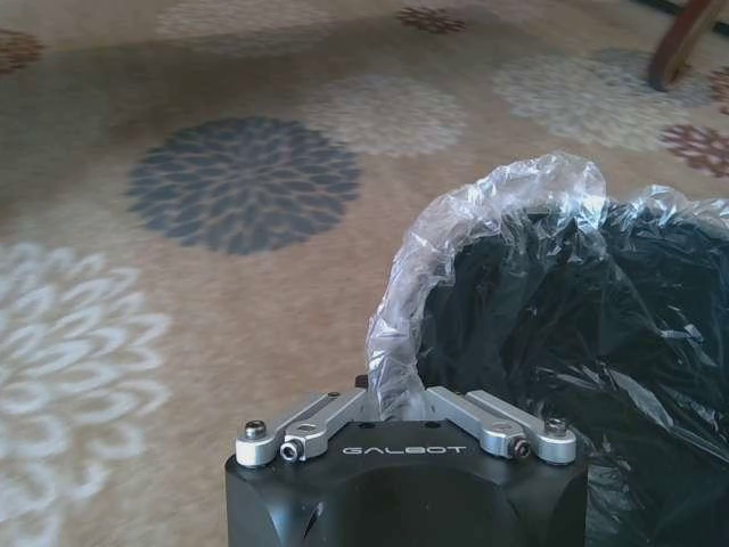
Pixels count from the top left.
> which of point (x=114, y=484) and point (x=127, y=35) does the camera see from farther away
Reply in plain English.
Of point (x=114, y=484) and point (x=127, y=35), the one sitting further away is point (x=127, y=35).
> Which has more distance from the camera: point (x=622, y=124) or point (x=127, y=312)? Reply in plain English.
Comparing point (x=127, y=312) with point (x=622, y=124), the object at greater depth is point (x=622, y=124).
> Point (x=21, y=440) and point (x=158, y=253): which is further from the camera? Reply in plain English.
Between point (x=21, y=440) and point (x=158, y=253), the more distant from the lens is point (x=158, y=253).
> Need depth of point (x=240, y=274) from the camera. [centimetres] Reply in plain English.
The distance from the camera to point (x=240, y=274) is 60.5 cm.
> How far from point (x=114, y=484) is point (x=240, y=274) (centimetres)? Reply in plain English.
In the real scene, point (x=240, y=274) and point (x=114, y=484) are separated by 28.2 cm, point to point.
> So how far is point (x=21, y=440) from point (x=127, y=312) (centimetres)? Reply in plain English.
distance from point (x=21, y=440) to point (x=127, y=312) is roughly 16.7 cm
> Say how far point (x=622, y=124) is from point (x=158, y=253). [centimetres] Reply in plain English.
The distance from point (x=622, y=124) to point (x=158, y=253) is 96.1 cm.
